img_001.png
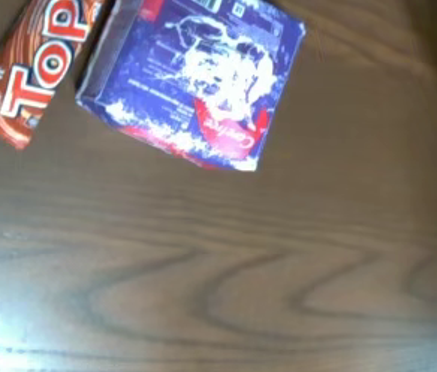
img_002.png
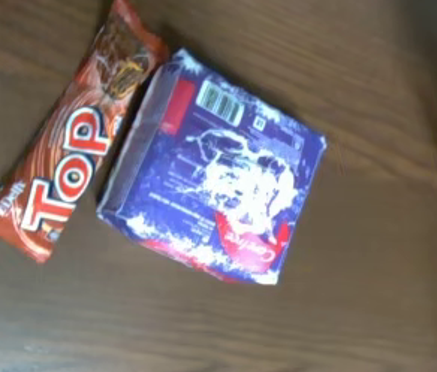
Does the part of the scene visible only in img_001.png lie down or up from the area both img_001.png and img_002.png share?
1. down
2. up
1
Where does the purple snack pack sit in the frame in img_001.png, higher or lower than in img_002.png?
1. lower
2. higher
2
